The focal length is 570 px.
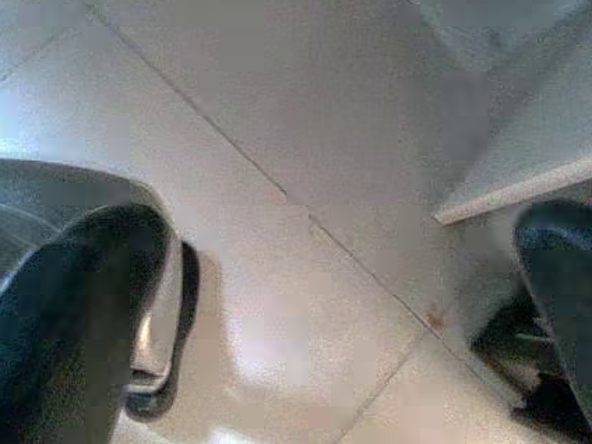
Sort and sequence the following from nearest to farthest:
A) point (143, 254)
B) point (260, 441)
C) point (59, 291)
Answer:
point (59, 291) → point (143, 254) → point (260, 441)

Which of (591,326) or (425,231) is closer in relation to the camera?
(591,326)

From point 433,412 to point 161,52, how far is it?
1.748 feet

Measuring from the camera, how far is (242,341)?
0.655 meters

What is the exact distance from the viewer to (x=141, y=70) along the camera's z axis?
2.173ft

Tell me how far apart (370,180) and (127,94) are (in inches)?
12.07

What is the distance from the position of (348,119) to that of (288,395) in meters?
0.331

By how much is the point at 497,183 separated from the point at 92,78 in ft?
1.543

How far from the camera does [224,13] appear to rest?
2.228 feet

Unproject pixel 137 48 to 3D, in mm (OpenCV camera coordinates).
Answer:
(-190, -208, 664)

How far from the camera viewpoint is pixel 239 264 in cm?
66.2

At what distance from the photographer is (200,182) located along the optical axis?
2.172 ft

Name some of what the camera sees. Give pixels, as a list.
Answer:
- pale tiled floor (279,57)

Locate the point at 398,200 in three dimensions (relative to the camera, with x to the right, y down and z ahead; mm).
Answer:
(124, -27, 688)

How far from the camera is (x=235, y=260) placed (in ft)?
2.170

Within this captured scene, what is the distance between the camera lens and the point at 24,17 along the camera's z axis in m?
0.651

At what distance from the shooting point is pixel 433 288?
685 mm

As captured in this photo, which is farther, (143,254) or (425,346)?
(425,346)
